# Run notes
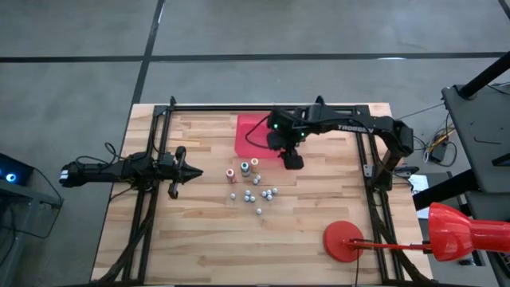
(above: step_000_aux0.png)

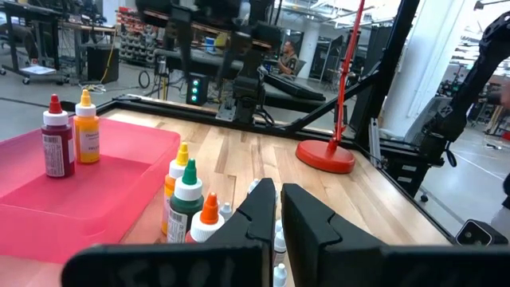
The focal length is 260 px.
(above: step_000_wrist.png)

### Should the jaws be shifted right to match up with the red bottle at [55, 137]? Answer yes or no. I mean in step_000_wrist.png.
no

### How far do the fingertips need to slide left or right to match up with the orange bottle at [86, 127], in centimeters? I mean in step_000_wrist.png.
Maybe 29.1 centimeters left.

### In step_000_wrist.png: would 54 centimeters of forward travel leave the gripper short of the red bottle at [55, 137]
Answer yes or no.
no

